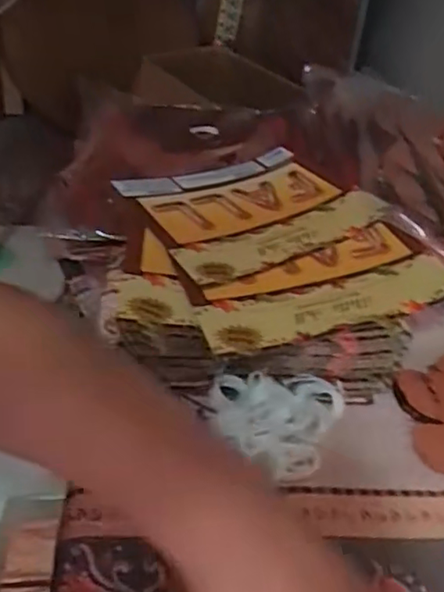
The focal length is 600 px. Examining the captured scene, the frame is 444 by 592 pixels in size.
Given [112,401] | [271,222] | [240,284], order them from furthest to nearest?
[271,222] → [240,284] → [112,401]

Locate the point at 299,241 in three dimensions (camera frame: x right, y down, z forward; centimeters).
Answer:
(6.3, -4.4, 47.5)

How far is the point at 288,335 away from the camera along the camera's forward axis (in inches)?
15.53

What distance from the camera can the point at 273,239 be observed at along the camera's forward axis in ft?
1.564

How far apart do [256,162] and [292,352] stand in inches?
9.40

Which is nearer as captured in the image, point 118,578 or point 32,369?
point 32,369

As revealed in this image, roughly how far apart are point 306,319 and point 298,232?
0.102 meters

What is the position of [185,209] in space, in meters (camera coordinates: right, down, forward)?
(-0.030, -0.073, 0.502)

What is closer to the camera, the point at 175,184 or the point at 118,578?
the point at 118,578

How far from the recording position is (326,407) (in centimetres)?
41.3

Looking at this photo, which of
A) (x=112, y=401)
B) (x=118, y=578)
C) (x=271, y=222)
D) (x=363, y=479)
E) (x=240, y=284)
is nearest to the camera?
(x=112, y=401)

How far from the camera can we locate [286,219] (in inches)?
19.77

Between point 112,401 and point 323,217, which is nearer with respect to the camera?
point 112,401

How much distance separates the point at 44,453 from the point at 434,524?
0.790 ft

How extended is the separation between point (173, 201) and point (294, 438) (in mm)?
228

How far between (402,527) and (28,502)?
86.7cm

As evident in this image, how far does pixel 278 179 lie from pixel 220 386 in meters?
0.222

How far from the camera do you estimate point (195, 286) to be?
1.386ft

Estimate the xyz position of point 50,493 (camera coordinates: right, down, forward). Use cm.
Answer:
(-30.2, 34.9, 108.0)

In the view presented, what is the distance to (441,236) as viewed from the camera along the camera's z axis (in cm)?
48.0

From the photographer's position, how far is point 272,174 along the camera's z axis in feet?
1.839

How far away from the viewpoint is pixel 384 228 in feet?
1.565

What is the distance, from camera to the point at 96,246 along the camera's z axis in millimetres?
557
